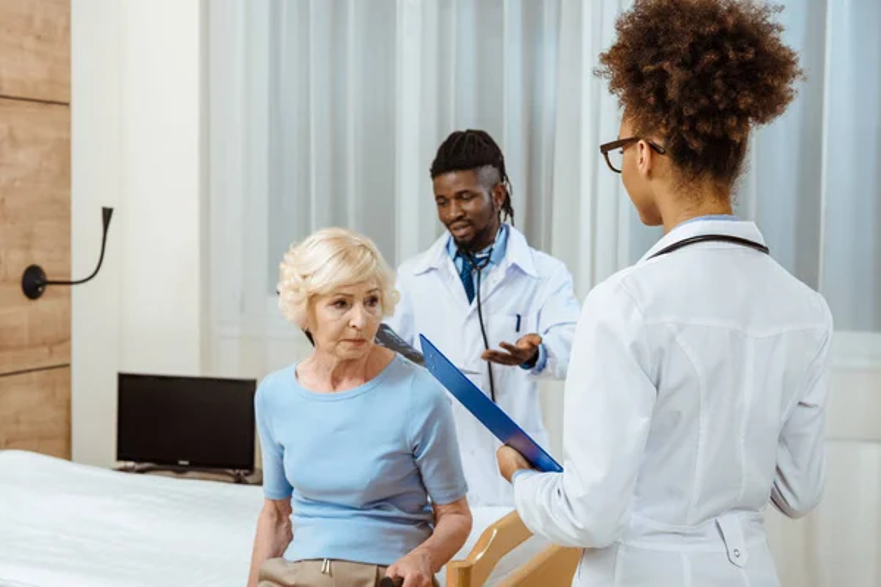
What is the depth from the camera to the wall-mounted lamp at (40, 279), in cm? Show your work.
Edges: (20, 284), (113, 211)
Physical size across the view ≈ 36.7 cm
Size in pixels = √((113 − 20)² + (284 − 211)²) = 118 px
Focal length ≈ 1080 px
Depth = focal length × physical size / size in pixels = 1080 × 36.7 / 118 = 335.9 cm
